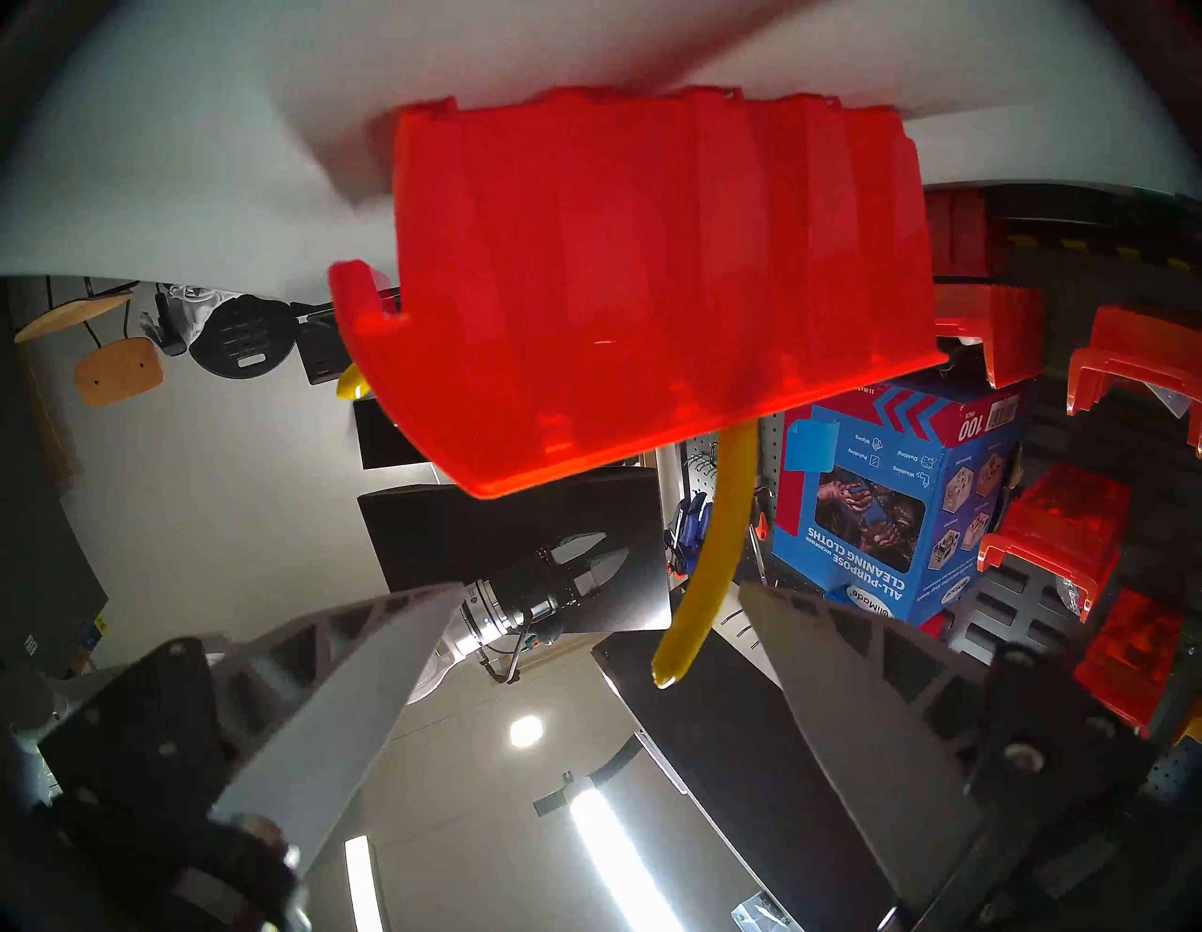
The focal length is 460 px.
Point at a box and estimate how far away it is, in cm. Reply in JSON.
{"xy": [886, 529], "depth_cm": 39.3}
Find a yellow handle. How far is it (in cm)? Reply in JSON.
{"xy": [682, 639], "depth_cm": 10.7}
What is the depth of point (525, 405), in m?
0.090
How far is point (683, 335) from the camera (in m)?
0.097
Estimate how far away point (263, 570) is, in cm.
245.7
